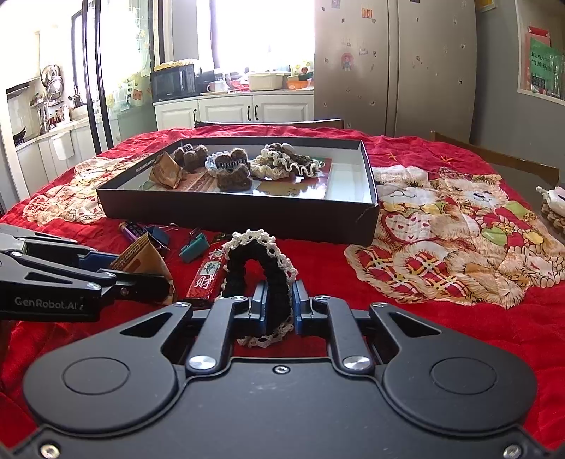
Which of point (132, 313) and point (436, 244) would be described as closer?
point (132, 313)

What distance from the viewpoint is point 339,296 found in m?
0.178

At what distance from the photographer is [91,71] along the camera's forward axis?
126.8cm

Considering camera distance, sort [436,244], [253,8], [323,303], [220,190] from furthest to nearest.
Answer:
[253,8] > [220,190] > [436,244] > [323,303]

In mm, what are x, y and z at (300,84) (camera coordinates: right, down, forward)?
(143, -984, 1708)

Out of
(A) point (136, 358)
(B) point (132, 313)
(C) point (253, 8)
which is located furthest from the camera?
(C) point (253, 8)

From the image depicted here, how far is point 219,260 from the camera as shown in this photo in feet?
0.666

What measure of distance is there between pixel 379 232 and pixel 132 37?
253.5 centimetres

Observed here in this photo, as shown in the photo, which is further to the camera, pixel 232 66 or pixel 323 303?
pixel 232 66

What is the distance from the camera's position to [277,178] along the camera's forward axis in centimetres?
34.0

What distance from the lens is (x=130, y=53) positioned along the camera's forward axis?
165.4 cm

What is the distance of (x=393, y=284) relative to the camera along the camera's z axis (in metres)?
0.182

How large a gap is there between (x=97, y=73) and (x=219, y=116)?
1031mm

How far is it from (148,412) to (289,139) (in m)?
0.410

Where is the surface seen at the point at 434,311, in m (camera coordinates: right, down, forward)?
(0.107, 0.063, 0.153)

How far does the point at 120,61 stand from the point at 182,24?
0.684m

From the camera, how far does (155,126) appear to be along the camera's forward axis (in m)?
2.085

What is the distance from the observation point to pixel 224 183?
0.312 m

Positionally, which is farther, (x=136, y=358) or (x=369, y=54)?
(x=369, y=54)

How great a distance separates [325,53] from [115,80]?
1660mm

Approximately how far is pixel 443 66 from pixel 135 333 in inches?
61.11

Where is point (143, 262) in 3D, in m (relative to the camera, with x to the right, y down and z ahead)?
(-0.095, 0.028, 0.164)

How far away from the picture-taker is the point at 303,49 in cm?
180.2
